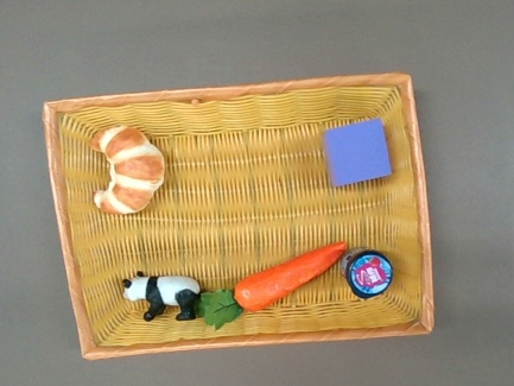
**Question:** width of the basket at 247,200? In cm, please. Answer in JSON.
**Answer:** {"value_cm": 27.8}

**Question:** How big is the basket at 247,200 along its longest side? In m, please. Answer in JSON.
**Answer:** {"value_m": 0.398}

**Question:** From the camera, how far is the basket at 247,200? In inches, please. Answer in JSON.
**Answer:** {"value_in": 21.8}

